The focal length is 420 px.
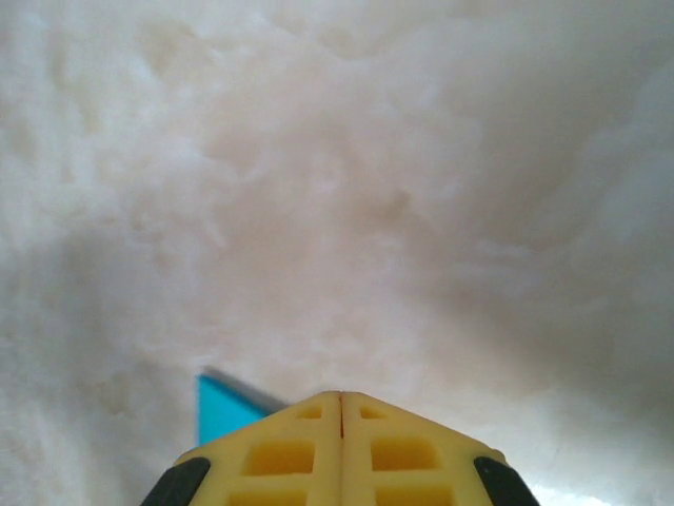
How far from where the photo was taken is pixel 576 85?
0.09 metres

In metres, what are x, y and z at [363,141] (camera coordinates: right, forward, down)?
(0.008, 0.127, -0.036)

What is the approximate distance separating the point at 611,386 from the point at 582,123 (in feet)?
0.19

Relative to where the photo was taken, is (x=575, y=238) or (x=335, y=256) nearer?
(x=575, y=238)

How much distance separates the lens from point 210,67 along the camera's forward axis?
0.17m

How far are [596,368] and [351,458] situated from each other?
0.212ft

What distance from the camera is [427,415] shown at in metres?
0.12

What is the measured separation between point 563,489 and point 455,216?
0.07 meters

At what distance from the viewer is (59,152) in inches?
10.80

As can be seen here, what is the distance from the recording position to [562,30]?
9.3 centimetres

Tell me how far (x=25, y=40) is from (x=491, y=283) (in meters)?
0.36

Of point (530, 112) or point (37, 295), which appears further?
point (37, 295)

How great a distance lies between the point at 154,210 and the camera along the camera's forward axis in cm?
20.6

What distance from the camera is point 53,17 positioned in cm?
26.3

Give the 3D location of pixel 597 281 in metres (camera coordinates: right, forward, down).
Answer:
(0.058, 0.092, 0.005)

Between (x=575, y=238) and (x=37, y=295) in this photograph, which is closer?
(x=575, y=238)

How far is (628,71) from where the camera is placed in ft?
0.28

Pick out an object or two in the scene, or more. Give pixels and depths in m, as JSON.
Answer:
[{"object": "paper", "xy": [220, 410], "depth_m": 0.178}]
